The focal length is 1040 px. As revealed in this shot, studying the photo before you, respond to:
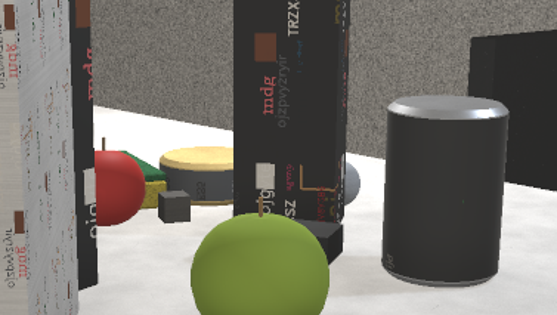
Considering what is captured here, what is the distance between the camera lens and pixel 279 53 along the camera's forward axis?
73.1 cm

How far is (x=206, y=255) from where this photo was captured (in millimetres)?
526

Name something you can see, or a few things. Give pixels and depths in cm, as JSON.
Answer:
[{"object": "can", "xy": [200, 173], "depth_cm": 83.2}, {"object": "box", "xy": [291, 70], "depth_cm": 73.1}, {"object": "block", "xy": [175, 206], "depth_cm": 78.5}]

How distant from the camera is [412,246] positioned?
0.64 metres

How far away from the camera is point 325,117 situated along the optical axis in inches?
28.88

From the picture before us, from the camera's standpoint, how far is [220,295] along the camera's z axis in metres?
0.52

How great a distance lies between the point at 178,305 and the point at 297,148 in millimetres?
182

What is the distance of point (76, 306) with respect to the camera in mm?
573

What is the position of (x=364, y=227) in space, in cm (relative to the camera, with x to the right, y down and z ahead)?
(6.4, 5.2, 78.3)

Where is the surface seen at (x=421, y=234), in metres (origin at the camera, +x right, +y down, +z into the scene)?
(0.087, 0.047, 0.636)

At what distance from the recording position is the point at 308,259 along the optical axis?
0.52m

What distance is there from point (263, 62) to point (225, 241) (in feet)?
0.78

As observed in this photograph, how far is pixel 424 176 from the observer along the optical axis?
0.63m
